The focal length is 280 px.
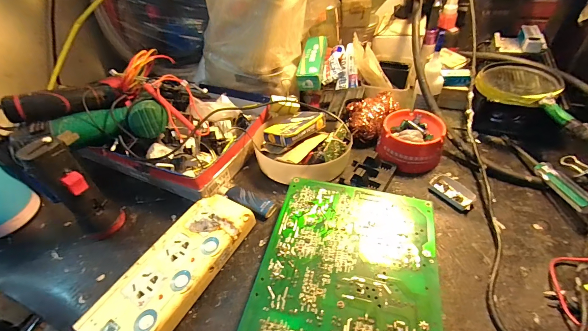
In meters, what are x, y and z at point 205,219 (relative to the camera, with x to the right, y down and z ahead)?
(-0.098, 0.060, 0.316)

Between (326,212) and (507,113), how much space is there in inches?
13.48

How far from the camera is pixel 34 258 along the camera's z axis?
33.1 centimetres

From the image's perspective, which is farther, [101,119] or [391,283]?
[101,119]

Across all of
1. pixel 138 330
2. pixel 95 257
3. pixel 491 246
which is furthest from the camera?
pixel 95 257

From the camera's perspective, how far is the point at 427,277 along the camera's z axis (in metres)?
0.253

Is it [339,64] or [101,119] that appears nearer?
[101,119]

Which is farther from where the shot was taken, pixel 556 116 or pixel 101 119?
pixel 101 119

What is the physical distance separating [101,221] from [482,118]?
0.542 metres

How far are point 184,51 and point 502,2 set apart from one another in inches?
22.77

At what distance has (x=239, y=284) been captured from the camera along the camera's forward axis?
290 millimetres

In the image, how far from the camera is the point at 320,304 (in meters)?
0.240

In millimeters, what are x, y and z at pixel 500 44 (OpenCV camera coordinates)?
(338, -199, 466)

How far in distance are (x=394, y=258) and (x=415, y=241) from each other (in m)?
0.030

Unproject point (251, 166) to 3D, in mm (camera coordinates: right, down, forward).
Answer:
(-61, 2, 412)

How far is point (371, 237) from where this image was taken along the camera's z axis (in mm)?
281

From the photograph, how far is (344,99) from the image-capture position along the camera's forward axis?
0.433 metres

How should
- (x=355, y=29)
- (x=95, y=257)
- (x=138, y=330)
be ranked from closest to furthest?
(x=138, y=330) → (x=95, y=257) → (x=355, y=29)

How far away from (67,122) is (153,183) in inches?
5.04

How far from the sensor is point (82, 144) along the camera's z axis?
376 mm

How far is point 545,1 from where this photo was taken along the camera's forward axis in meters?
0.456

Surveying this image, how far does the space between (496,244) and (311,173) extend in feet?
0.700

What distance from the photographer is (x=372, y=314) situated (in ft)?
0.763
